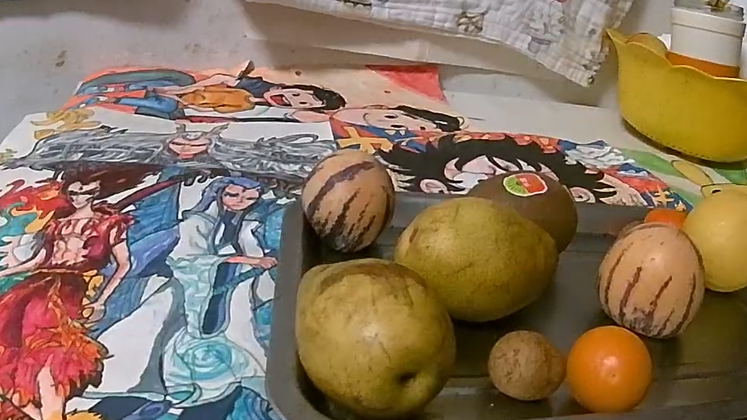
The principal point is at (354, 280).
How is the small brown nut-like ball positioned relative to the camera? Give its x, y, z in cm, where the axes are x right, y down, z forward. -> (6.2, 2.7, 20.9)
Estimate where the sticker is relative to the camera in 3D, returning x, y, z in cm with axes x right, y down, z forward. -> (8.3, -5.1, 28.5)
Camera-frame coordinates of the greenish pear (x right, y down, z forward), in cm? -> (0.6, 1.6, 18.1)
